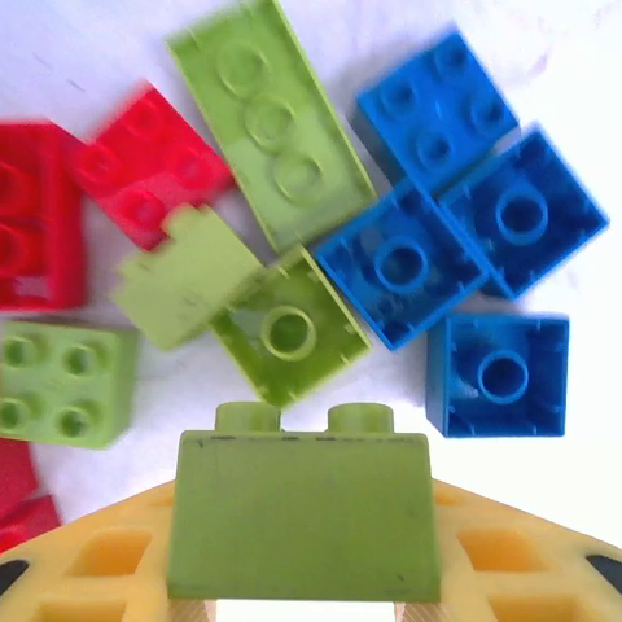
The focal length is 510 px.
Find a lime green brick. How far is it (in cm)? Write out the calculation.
Pixel: (285, 515)
Opposite edges: (174, 499), (433, 504)
Span in pixels = √((433 − 174)² + (504 − 499)²) = 259 px
Physical span ≈ 3.1 cm
Distance from the camera = focal length × physical span ÷ span in pixels = 510 × 3.1 ÷ 259 = 6.1 cm
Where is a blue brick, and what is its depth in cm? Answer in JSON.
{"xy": [495, 382], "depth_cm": 13.6}
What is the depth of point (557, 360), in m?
0.13
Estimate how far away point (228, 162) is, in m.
0.13
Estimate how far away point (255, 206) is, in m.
0.14
